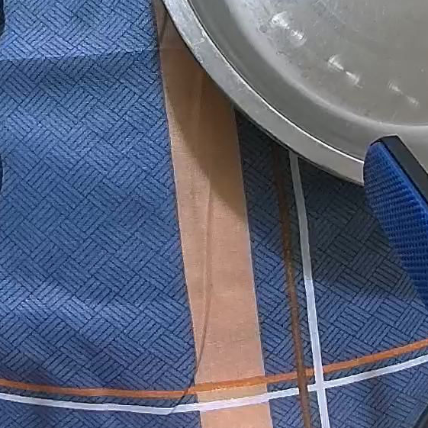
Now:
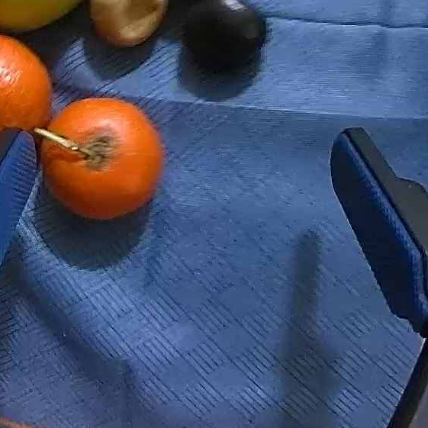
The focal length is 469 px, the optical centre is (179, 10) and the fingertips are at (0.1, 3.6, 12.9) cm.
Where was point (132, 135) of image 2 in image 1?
out of view
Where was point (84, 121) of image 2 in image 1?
out of view
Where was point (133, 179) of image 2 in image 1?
out of view
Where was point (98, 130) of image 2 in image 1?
out of view
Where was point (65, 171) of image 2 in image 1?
out of view
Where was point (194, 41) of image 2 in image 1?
out of view
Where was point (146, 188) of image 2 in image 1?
out of view
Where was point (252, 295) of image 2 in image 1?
[15, 213]
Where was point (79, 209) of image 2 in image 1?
out of view
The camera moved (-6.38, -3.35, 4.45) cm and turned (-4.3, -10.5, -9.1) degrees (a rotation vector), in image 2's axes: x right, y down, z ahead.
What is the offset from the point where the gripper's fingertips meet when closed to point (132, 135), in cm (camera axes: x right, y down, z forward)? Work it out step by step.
Match in image 1: out of view, so can't triangulate
Depth ≈ 12.3 cm
Right of the camera = (x - centre x) * depth / focal length = (132 - 179) * 12.3 / 469 = -1.2 cm
Down from the camera = (y - centre y) * depth / focal length = (135 - 10) * 12.3 / 469 = 3.3 cm
Offset = (right, down, depth) - fingertips = (-1.2, 3.3, 12.3) - (0.1, 3.6, 12.9) = (-1.3, -0.3, -0.6) cm
Between the fingers? yes
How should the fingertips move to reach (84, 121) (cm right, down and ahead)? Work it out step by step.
Match in image 1: out of view, so can't triangulate
Depth ≈ 12.2 cm
Right of the camera ≈ -2.6 cm
Down from the camera ≈ 3.0 cm
Offset = (right, down, depth) - fingertips = (-2.6, 3.0, 12.2) - (0.1, 3.6, 12.9) = (-2.7, -0.6, -0.7) cm
Between the fingers? maybe
